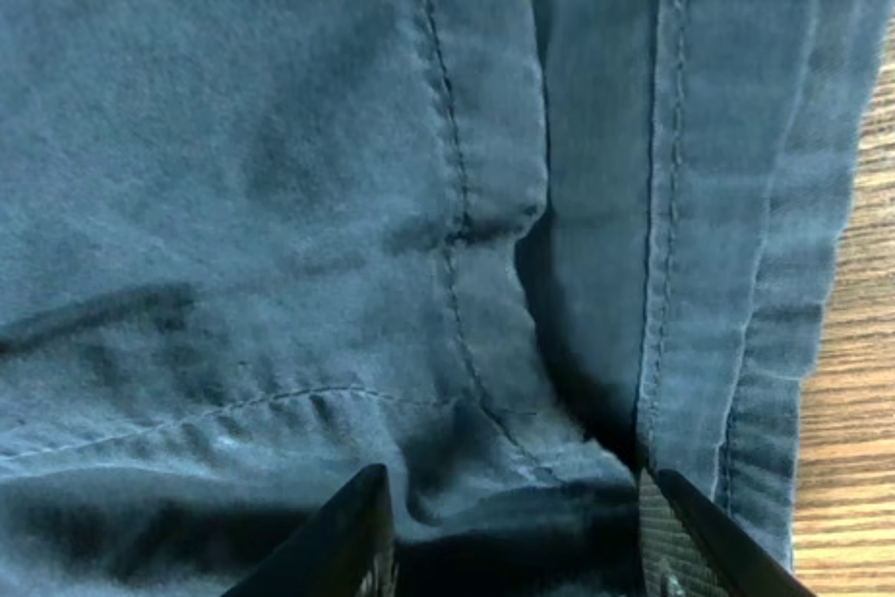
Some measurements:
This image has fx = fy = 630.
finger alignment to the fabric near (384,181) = 1.8 centimetres left; 4.8 centimetres up.
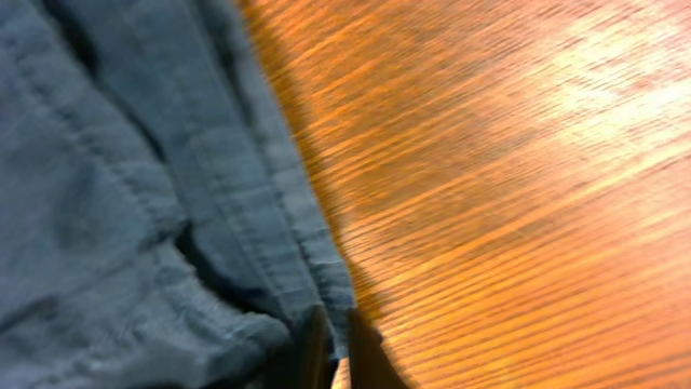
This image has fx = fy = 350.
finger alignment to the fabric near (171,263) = 4.9 centimetres left; 1.1 centimetres up.
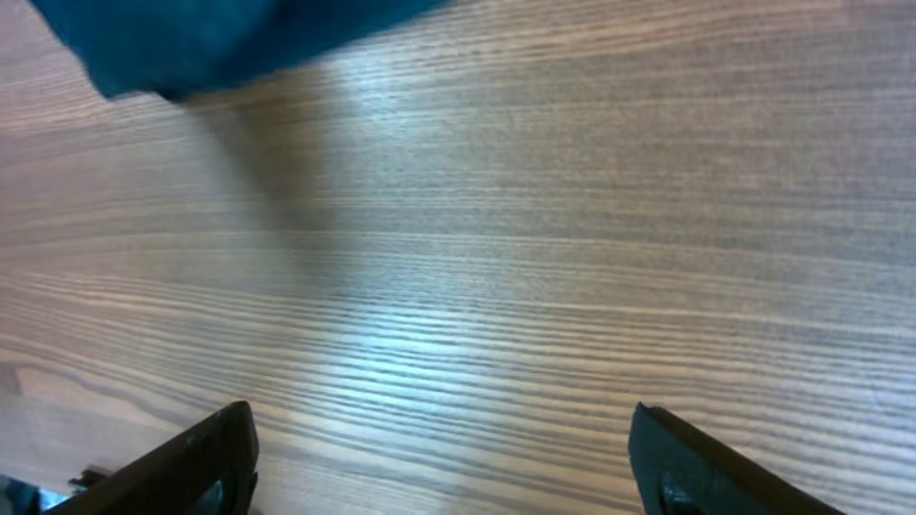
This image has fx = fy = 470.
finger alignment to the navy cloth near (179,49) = 16.1 centimetres left; 7.0 centimetres up.
